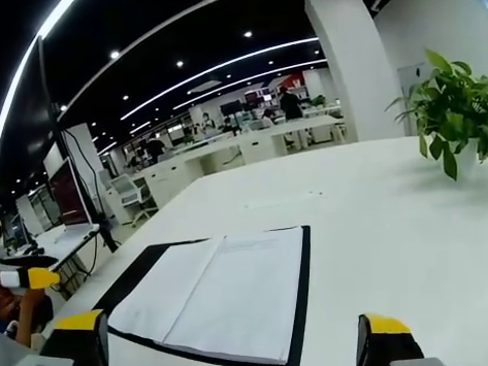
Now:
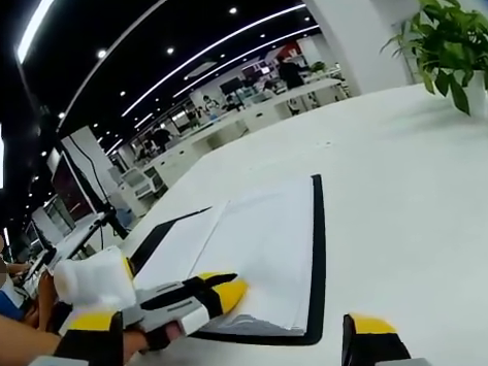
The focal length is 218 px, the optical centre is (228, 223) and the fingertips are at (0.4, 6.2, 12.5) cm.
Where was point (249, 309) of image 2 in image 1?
[237, 340]
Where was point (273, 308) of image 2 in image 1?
[259, 341]
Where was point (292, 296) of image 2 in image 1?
[277, 332]
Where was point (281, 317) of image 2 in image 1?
[266, 349]
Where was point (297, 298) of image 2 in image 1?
[281, 334]
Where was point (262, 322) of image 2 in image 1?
[248, 351]
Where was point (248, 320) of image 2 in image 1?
[235, 348]
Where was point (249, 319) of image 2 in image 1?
[236, 347]
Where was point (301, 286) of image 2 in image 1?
[285, 324]
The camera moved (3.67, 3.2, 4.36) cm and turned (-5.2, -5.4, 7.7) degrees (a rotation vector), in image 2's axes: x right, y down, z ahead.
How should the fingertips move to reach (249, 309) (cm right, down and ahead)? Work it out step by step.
Match in image 1: (237, 340)
Lens distortion: too large to triangulate
Depth ≈ 21.9 cm
Right of the camera ≈ 2.2 cm
Down from the camera ≈ 9.1 cm
Offset = (right, down, depth) - fingertips = (2.2, 9.1, 21.9) - (0.4, 6.2, 12.5) = (1.8, 2.9, 9.4) cm
Between the fingers? no
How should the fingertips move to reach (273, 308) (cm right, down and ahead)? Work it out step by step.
Match in image 1: (259, 341)
Lens distortion: too large to triangulate
Depth ≈ 20.4 cm
Right of the camera ≈ 4.6 cm
Down from the camera ≈ 8.6 cm
Offset = (right, down, depth) - fingertips = (4.6, 8.6, 20.4) - (0.4, 6.2, 12.5) = (4.2, 2.4, 7.9) cm
Between the fingers? no
